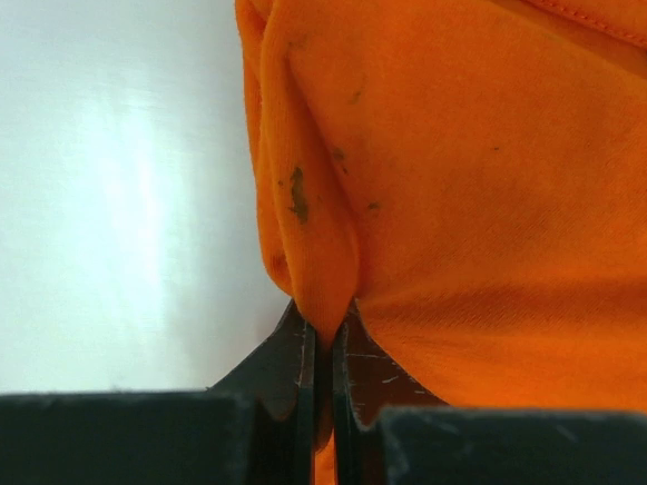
in the picture how much farther away the spot at pixel [215, 81] is than the spot at pixel [10, 453]
Report lengths in inches. Just the number. Answer: 4
In terms of distance from the camera, by what margin does the spot at pixel [164, 114] exceed the spot at pixel [33, 481]? Report lengths in inches. Just the number. Answer: 4
Can you tell how far the spot at pixel [236, 116] is from the camera? Report lengths in inches. Just the number. Answer: 5
how far away is the spot at pixel [457, 290] from the camera in this shot
Report lengths in inches. Just the number. Answer: 6
What's the distance to the spot at pixel [520, 263] from the camera position? Report lengths in inches. Just the number. Answer: 5
Give an estimate of the distance between the spot at pixel [164, 114] and the spot at pixel [457, 290]. Report lengths in inches. Just the number. Answer: 4
